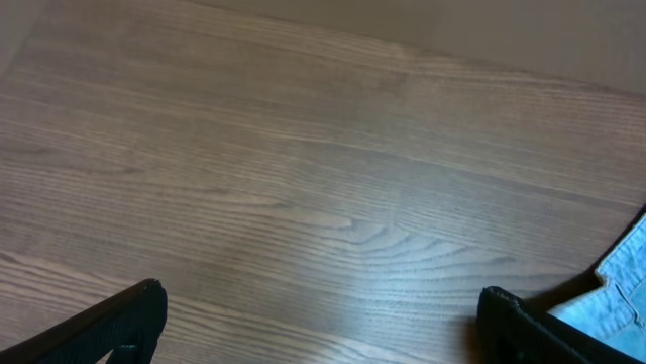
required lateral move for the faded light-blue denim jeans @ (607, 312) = right
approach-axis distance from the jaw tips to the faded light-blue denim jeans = 17.6cm
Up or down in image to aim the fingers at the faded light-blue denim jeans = down
